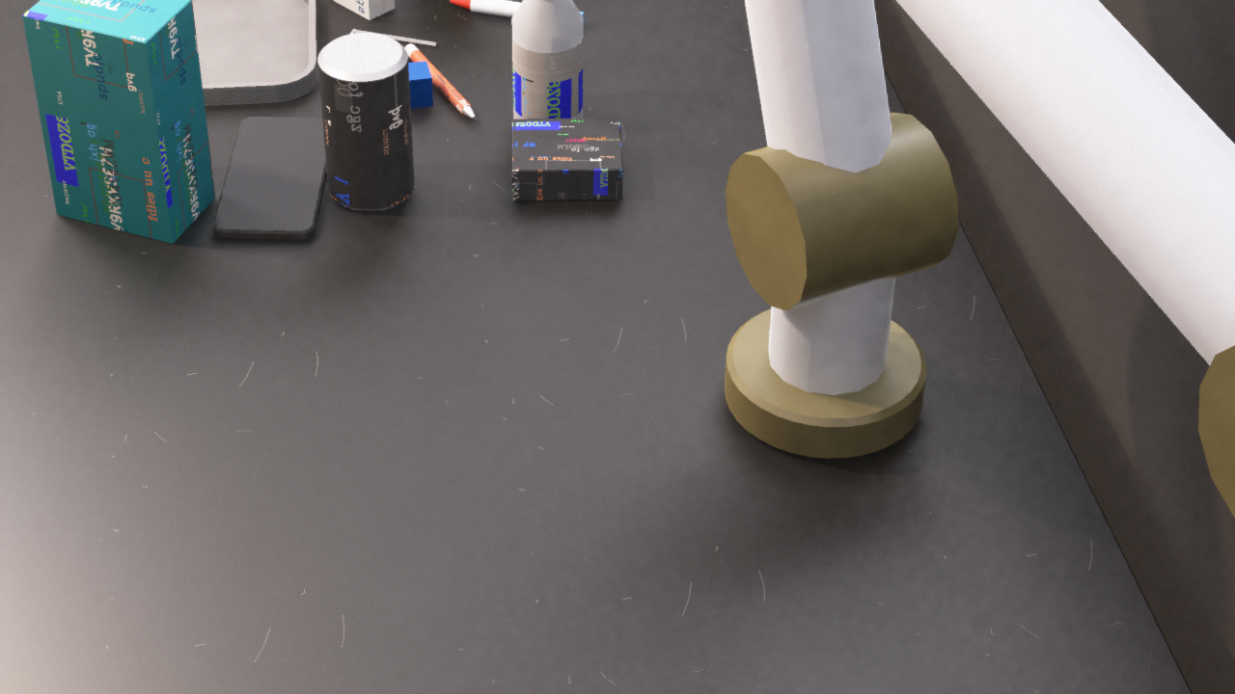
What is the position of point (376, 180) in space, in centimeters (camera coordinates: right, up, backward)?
(-18.0, 12.5, -167.3)

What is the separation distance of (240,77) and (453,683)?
69.9 cm

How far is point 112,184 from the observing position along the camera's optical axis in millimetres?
1644

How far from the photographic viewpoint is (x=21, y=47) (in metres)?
1.87

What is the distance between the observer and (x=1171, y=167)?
107.1 cm

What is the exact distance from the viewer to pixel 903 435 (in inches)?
58.77

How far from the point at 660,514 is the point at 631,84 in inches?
20.46

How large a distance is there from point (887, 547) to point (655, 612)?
6.27 inches

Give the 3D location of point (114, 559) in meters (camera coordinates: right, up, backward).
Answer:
(-0.314, -0.133, -1.397)

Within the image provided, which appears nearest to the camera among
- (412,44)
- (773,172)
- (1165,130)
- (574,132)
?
(1165,130)

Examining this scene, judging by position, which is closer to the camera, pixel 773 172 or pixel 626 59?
pixel 773 172

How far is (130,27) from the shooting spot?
5.137 feet

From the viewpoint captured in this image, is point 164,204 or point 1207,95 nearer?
point 1207,95

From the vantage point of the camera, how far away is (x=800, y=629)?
135.8 cm

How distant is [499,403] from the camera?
1.52 m

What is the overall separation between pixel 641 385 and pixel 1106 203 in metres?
0.51

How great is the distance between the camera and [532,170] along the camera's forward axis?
66.62 inches

